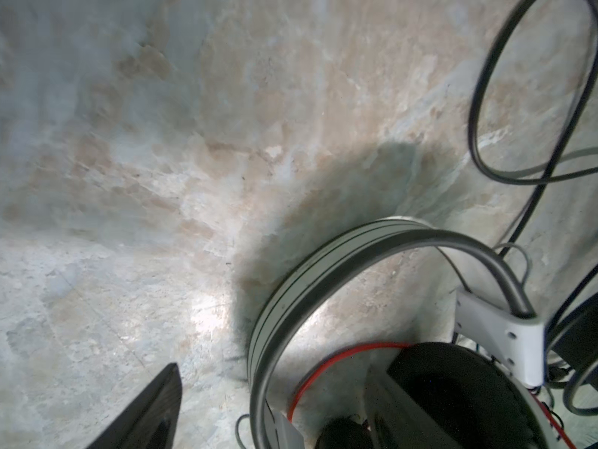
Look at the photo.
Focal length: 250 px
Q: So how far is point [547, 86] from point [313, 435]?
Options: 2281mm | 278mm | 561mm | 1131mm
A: 278mm
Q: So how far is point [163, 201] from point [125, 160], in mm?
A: 21mm.
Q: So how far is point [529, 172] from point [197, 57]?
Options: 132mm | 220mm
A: 220mm
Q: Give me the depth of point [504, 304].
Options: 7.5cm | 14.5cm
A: 14.5cm
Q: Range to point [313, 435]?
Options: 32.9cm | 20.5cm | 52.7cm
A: 20.5cm
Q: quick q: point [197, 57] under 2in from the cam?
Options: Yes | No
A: No
